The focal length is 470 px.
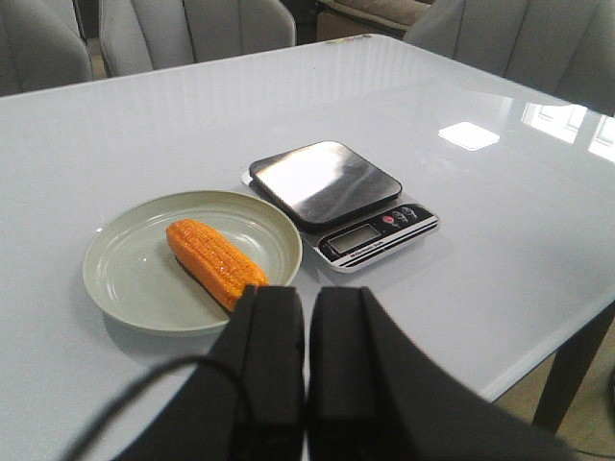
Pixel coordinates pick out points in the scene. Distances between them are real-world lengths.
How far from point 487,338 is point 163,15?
1052 millimetres

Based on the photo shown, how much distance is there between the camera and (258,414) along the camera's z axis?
7.3cm

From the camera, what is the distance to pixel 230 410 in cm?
6.9

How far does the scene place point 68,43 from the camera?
95.9cm

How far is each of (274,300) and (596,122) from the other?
2.788ft

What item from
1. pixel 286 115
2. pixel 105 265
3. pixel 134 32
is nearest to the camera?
pixel 105 265

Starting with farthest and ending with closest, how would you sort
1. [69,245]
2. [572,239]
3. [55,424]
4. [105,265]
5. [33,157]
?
[33,157] → [572,239] → [69,245] → [105,265] → [55,424]

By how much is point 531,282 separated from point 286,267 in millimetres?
243

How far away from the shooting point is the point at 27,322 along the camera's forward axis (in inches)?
15.74

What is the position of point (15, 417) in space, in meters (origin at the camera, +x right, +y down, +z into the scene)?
(-0.206, 0.147, 0.334)

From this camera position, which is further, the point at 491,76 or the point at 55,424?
the point at 491,76

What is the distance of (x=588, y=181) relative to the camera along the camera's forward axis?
2.064ft

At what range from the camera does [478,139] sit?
0.72m

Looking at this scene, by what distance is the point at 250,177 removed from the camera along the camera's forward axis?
556mm

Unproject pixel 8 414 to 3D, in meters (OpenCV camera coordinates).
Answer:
(-0.213, 0.146, 0.336)

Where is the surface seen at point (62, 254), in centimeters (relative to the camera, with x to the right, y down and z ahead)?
(-24.3, 4.5, 47.0)

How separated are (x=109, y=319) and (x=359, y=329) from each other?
36.4 cm

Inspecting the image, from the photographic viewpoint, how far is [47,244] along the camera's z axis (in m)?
0.48

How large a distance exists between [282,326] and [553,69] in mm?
1142

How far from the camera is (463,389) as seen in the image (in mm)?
72

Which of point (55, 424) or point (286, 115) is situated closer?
point (55, 424)

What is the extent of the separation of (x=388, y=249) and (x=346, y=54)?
26.39 inches

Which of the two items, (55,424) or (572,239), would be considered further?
(572,239)
